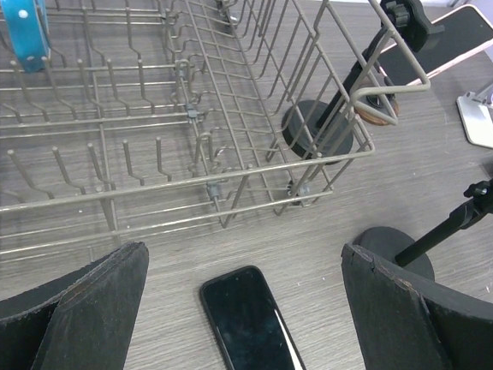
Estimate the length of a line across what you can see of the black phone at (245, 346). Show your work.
Real size: about 7.6 cm
Endpoints: (221, 356), (288, 330)
Apparent size = sqrt((288 - 221)^2 + (356 - 330)^2) = 72 px
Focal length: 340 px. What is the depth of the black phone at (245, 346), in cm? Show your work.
Distance from the camera = focal length * real size / apparent size = 340 * 7.6 / 72 = 35.9 cm
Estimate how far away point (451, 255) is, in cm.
47.7
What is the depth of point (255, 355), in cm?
34.5
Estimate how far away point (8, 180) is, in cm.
36.7
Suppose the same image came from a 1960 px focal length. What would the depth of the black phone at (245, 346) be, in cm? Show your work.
Distance from the camera = focal length * real size / apparent size = 1960 * 7.6 / 72 = 206.9 cm
